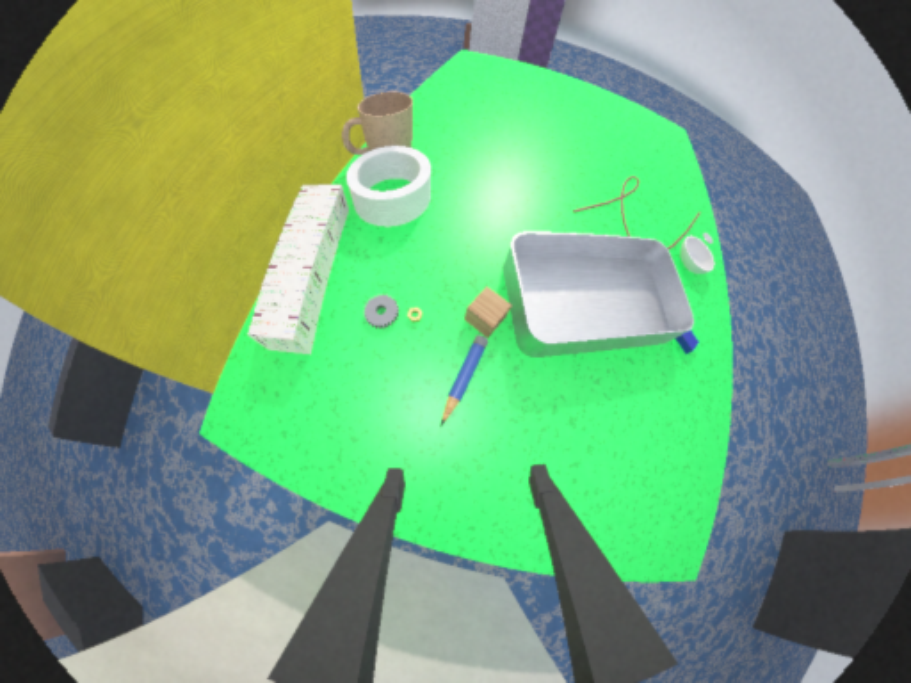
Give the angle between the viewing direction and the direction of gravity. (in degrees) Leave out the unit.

19

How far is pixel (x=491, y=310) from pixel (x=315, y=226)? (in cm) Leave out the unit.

20.3

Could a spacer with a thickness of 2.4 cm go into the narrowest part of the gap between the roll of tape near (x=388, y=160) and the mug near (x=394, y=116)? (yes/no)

no

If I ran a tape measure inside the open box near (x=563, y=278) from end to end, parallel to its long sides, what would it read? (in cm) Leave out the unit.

20.8

